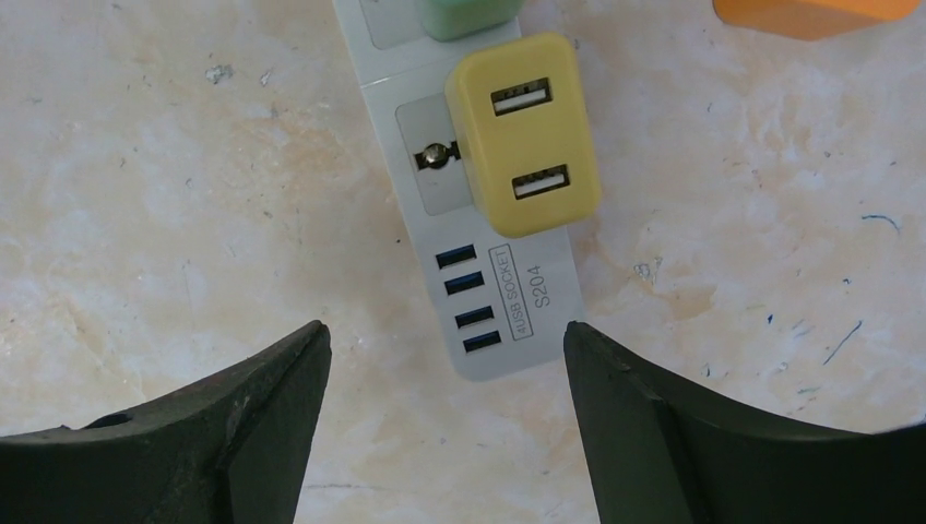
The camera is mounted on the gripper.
Hey, is the hand aimed at the white power strip at x=509, y=275 to within about 4.4 cm? yes
So if I just push forward from here, do I pass within 4 cm of the yellow adapter at x=515, y=103? no
How far forward until the jaws are level with the yellow adapter at x=515, y=103, in cm? Just the number. 0.7
Distance from the jaw tips to the white power strip at x=509, y=275 along the approach axis, in cm? Just the number. 1.7
